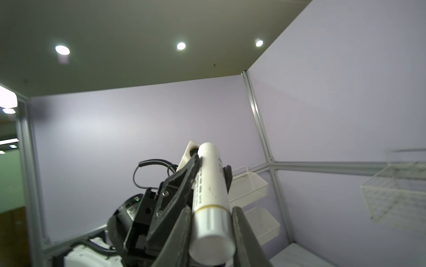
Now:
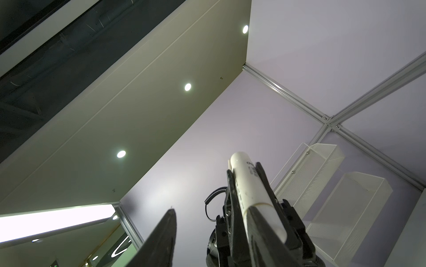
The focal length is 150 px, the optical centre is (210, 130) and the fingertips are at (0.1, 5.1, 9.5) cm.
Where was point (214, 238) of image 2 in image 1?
[131, 205]
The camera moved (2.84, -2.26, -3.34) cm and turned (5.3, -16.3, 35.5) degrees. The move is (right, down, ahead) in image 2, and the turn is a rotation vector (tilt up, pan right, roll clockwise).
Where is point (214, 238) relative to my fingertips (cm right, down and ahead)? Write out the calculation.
Match in image 1: (131, 205)
Lens distortion: small, but non-square pixels can throw off triangulation
Depth by eye ≈ 25.4 cm
Right of the camera ≈ 0.7 cm
Down from the camera ≈ 17.1 cm
Offset = (right, down, depth) − fingertips = (0.7, 17.1, 25.4) − (0.1, 5.1, 9.5) = (0.6, 12.0, 15.9) cm
Between the fingers? no
